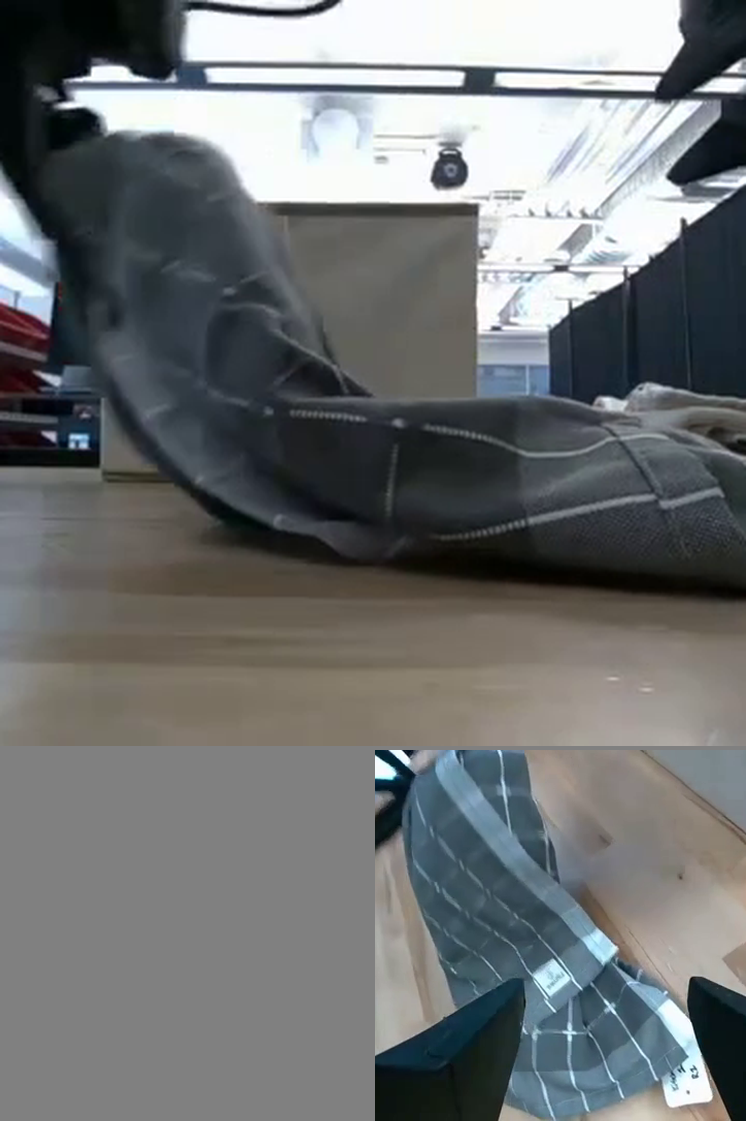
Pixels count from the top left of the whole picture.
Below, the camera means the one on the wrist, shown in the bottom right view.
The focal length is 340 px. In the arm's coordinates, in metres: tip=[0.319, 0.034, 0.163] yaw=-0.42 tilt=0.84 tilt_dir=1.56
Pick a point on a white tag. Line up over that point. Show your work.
White tag: at (686, 1082)
Going straight down, the gripper lands at: (679, 1037)
Gap right in the picture ≈ -0.002 m
Gap up in the picture ≈ -0.030 m
Picture right, in the arm's axes = (cos(yaw), sin(yaw)) = (cos(-0.42), sin(-0.42)) = (0.913, -0.408)
Picture up, in the arm's axes = (-sin(yaw), cos(yaw)) = (0.408, 0.913)
Move = gap right · picture right + gap up · picture up = -0.002 · (0.913, -0.408) + (-0.030) · (0.408, 0.913) = (-0.014, -0.027) m
Goal = tip + move = (0.319, 0.034) + (-0.014, -0.027) = (0.305, 0.007) m
Length of the move = √((-0.014)² + (-0.027)²) = 0.030 m
Lined up before moving (within 0.02 m)? 0.030 ≥ 0.02, so no
